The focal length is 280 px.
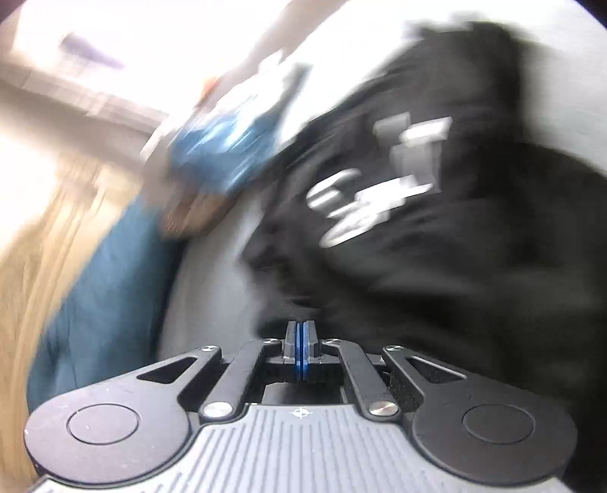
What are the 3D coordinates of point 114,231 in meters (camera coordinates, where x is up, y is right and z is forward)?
(0.099, -0.644, 0.757)

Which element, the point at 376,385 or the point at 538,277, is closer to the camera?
the point at 376,385

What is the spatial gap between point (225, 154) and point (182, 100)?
4.989 ft

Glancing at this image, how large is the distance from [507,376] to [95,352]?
2.632 feet

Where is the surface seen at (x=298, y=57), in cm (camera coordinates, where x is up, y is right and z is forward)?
(55.7, -3.4, 62.3)

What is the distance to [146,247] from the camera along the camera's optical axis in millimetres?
694

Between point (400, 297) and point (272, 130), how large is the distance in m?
0.48

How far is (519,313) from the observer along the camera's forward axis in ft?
0.38

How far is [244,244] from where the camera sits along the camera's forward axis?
394 millimetres

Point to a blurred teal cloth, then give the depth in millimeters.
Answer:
(102, 288), 626 millimeters

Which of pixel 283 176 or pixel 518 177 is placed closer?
pixel 518 177

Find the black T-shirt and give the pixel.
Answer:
(436, 247)

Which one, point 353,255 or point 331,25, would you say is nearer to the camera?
point 353,255

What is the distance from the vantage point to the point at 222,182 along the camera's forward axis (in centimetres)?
53.3

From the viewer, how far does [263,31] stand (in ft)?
3.51

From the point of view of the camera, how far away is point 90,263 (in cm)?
70.4

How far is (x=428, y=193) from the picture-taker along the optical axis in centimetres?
17.9

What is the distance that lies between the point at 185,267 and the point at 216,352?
631mm

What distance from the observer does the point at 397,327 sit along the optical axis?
0.16 m
